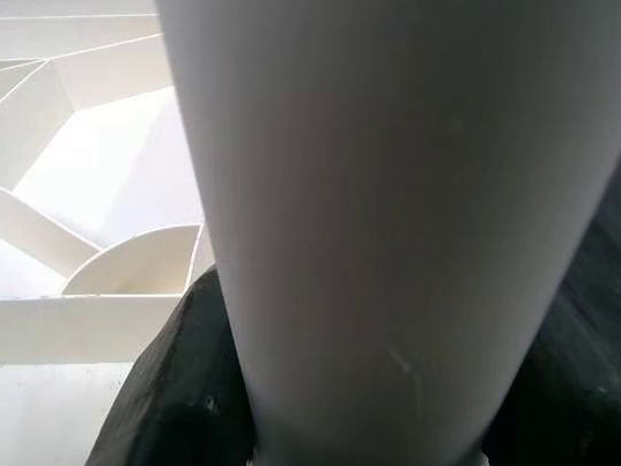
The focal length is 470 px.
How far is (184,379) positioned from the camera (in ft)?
0.187

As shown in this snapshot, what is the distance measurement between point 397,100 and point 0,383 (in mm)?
148

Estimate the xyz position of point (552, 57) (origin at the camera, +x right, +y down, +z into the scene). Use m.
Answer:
(0.020, -0.014, 0.038)

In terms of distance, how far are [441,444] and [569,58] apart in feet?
0.151

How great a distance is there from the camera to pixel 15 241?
0.171 metres

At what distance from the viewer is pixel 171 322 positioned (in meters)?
0.067

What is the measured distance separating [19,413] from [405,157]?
136 mm

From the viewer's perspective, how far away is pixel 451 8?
35mm

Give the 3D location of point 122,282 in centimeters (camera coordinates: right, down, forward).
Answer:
(-5.2, 1.4, 13.1)

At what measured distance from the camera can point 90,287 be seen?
0.124 meters

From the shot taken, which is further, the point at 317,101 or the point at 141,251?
the point at 141,251

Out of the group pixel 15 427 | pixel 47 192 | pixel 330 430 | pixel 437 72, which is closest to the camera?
pixel 437 72

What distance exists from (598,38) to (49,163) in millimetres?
227

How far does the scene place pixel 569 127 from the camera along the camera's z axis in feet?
0.139

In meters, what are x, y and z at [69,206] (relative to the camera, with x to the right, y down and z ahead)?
(-0.096, -0.011, 0.186)

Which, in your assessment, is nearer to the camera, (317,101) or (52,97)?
(317,101)

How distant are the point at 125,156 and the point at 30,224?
0.218 ft

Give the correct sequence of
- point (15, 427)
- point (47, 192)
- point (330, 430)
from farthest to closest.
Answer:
point (47, 192), point (15, 427), point (330, 430)

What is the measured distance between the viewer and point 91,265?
12.4 cm

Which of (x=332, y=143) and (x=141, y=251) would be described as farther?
(x=141, y=251)

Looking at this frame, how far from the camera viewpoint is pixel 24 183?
0.201 metres

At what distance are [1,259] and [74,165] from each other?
0.194ft

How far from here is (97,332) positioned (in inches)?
5.02
